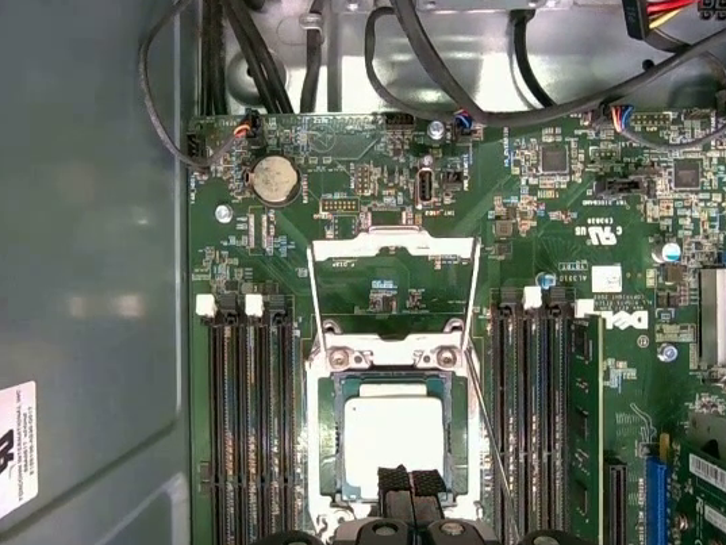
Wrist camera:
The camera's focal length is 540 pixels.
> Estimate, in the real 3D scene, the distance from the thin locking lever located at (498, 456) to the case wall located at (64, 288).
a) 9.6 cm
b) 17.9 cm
b
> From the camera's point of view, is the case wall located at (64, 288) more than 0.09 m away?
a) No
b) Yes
b
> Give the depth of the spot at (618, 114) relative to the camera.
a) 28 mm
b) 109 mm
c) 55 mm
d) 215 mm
d
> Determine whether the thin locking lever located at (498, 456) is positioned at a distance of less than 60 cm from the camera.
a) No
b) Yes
b
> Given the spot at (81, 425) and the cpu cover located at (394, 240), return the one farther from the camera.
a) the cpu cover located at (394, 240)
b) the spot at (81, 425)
a
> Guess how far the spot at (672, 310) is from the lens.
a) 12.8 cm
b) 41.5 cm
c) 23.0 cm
c
